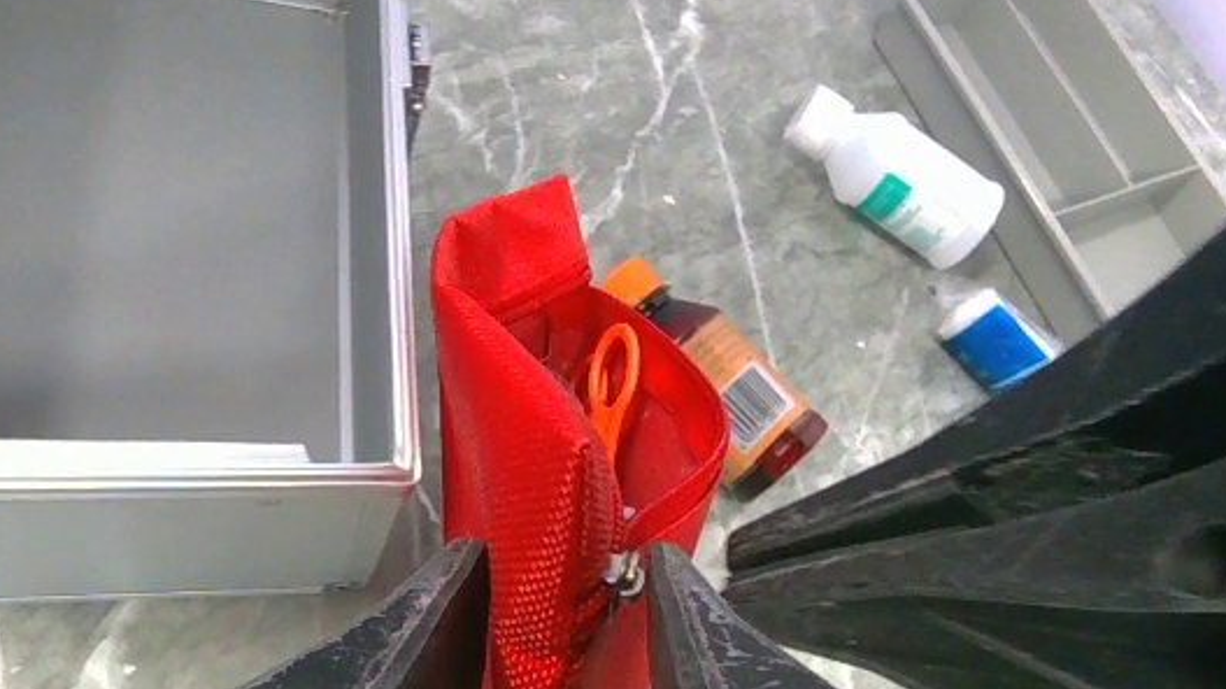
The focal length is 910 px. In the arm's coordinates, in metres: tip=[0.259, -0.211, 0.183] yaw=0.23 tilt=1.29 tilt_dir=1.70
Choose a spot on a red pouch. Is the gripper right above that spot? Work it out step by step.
Red pouch: pixel (531, 487)
Where the gripper would land: (612, 567)
Offset right in the picture ≈ -0.015 m
Offset up in the picture ≈ 0.011 m
Picture right, in the arm's axes = (cos(yaw), sin(yaw)) = (cos(0.23), sin(0.23)) = (0.974, 0.228)
Picture up, in the arm's axes = (-sin(yaw), cos(yaw)) = (-0.228, 0.974)
Move = offset right * picture right + offset up * picture up = -0.015 * (0.974, 0.228) + 0.011 * (-0.228, 0.974) = (-0.017, 0.007) m
Goal = tip + move = (0.259, -0.211) + (-0.017, 0.007) = (0.242, -0.204) m
Distance to move = sqrt((-0.017)^2 + 0.007^2) = 0.018 m
Lined up (within 0.02 m)? 0.018 < 0.02, so yes
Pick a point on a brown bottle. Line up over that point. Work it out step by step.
Brown bottle: pixel (775, 424)
Where the gripper would land: (612, 567)
Offset right in the picture ≈ 0.106 m
Offset up in the picture ≈ 0.099 m
Picture right, in the arm's axes = (cos(yaw), sin(yaw)) = (cos(0.23), sin(0.23)) = (0.974, 0.228)
Picture up, in the arm's axes = (-sin(yaw), cos(yaw)) = (-0.228, 0.974)
Move = offset right * picture right + offset up * picture up = 0.106 * (0.974, 0.228) + 0.099 * (-0.228, 0.974) = (0.081, 0.121) m
Goal = tip + move = (0.259, -0.211) + (0.081, 0.121) = (0.340, -0.090) m
Distance to move = sqrt(0.081^2 + 0.121^2) = 0.146 m
Lined up before moving (within 0.02 m)? 0.146 >= 0.02, so no
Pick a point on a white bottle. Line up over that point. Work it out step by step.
White bottle: pixel (894, 173)
Where the gripper would land: (612, 567)
Offset right in the picture ≈ 0.177 m
Offset up in the picture ≈ 0.236 m
Picture right, in the arm's axes = (cos(yaw), sin(yaw)) = (cos(0.23), sin(0.23)) = (0.974, 0.228)
Picture up, in the arm's axes = (-sin(yaw), cos(yaw)) = (-0.228, 0.974)
Move = offset right * picture right + offset up * picture up = 0.177 * (0.974, 0.228) + 0.236 * (-0.228, 0.974) = (0.119, 0.270) m
Goal = tip + move = (0.259, -0.211) + (0.119, 0.270) = (0.378, 0.059) m
Distance to move = sqrt(0.119^2 + 0.270^2) = 0.295 m
Lined up before moving (within 0.02 m)? 0.295 >= 0.02, so no
